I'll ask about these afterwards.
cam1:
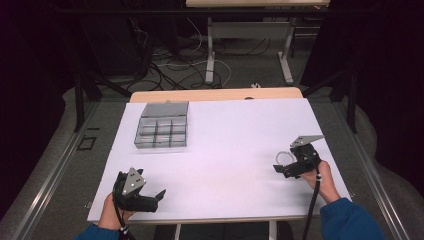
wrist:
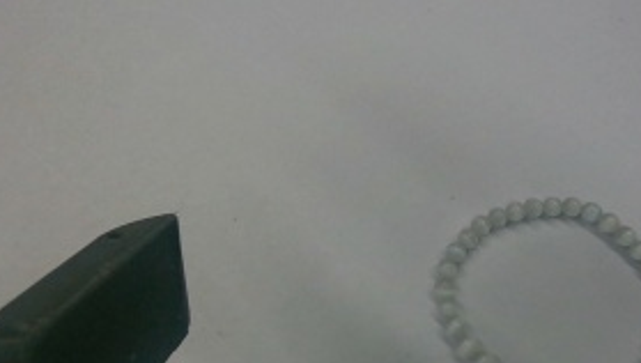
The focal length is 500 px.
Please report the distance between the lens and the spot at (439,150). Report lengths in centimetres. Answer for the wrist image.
About 16.0 centimetres

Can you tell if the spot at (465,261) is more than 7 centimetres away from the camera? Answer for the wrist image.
Yes

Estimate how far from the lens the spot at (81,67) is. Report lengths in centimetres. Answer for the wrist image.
About 20.1 centimetres

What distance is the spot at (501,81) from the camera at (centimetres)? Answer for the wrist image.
About 16.9 centimetres

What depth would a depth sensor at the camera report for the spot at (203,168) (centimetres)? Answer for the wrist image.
About 17.1 centimetres

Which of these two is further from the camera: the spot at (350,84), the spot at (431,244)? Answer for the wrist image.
The spot at (350,84)

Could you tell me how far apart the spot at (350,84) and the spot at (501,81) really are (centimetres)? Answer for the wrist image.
About 5.3 centimetres

